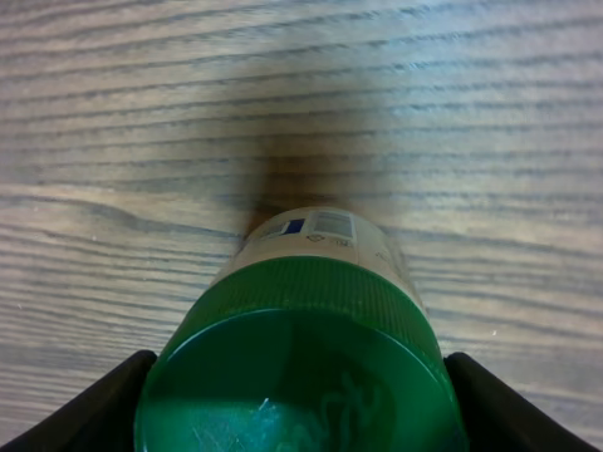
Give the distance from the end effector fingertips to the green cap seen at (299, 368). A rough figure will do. Estimated at 3 centimeters.
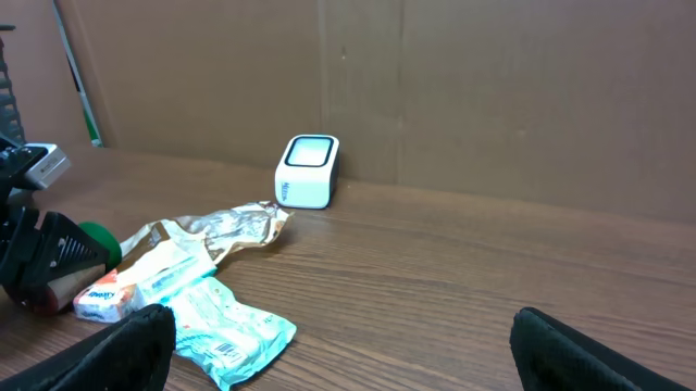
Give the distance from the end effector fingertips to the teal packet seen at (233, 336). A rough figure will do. Estimated at 24 centimeters.
